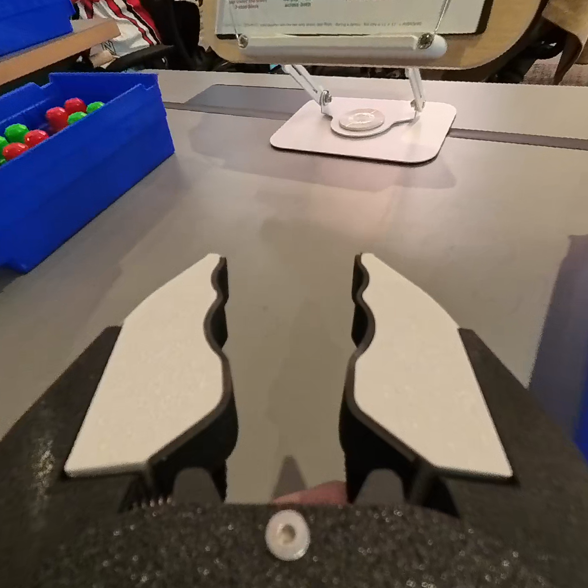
(1) ok so the point at column 443, row 436 and the point at column 175, row 140, which one is further away from the camera in this shot
Solution: Looks like the point at column 175, row 140.
(2) ok so the point at column 264, row 291 and the point at column 452, row 399, which one is further away from the camera in this shot
Solution: Looks like the point at column 264, row 291.
(3) ok so the point at column 237, row 585 and the point at column 218, row 363, which one is further away from the camera in this shot
Solution: Looks like the point at column 218, row 363.
(4) How far would I have to move to get from the point at column 237, row 585 to the point at column 264, row 291 in a straight line, in centimeters?
Solution: 27.8 cm
(5) How much is the distance from the point at column 175, row 140 to the point at column 218, row 363, in centimeters?
Solution: About 56.7 cm apart.
(6) From the point at column 452, row 399, how far is the point at column 443, row 436, in centimeters?
Solution: Roughly 1.0 cm in a straight line.
